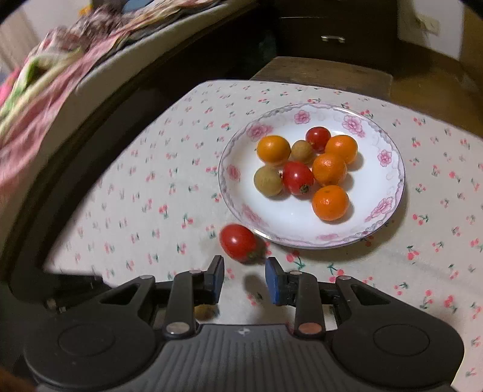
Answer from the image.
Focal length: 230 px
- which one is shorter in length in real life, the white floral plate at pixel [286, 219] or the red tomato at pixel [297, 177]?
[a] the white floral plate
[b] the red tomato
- [b] the red tomato
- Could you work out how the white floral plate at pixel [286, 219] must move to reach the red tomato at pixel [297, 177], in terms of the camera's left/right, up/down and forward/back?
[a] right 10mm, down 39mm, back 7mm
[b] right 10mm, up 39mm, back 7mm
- [b] right 10mm, up 39mm, back 7mm
